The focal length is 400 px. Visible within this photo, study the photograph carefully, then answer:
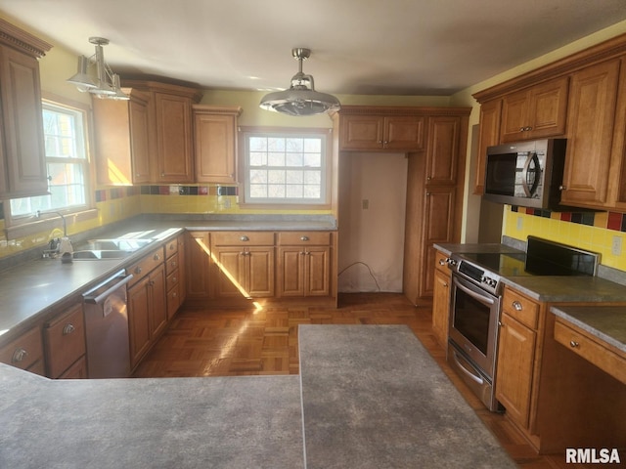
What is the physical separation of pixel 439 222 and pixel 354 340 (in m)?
3.12

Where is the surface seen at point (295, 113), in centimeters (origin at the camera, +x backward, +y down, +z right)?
(-246, -75, -11)

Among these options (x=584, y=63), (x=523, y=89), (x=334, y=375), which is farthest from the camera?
(x=523, y=89)

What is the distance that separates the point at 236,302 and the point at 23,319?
8.74 feet

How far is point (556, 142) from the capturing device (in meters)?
2.23

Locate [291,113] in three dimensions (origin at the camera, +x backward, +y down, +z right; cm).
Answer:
(-248, -75, -13)

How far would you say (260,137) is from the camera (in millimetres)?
4457

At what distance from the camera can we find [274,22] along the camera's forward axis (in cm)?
227

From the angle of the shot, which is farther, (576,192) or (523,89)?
(523,89)

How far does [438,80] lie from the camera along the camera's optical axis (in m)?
3.66

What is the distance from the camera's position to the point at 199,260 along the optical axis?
4.02 metres

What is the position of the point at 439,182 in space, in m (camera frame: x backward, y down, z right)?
(-4.04, -0.53, 1.29)

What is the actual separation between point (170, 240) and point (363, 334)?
2.66 metres

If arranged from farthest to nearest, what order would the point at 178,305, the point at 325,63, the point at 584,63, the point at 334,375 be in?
1. the point at 178,305
2. the point at 325,63
3. the point at 584,63
4. the point at 334,375

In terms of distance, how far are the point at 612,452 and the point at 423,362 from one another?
5.84 ft

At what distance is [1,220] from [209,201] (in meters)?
2.24

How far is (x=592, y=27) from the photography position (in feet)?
7.59

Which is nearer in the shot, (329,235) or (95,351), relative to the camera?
(95,351)

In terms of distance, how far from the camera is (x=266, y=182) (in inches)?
178

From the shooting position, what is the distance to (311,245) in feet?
13.4

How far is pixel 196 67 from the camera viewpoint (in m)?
3.32

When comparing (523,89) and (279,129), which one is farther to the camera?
(279,129)

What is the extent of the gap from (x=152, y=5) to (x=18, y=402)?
194 cm
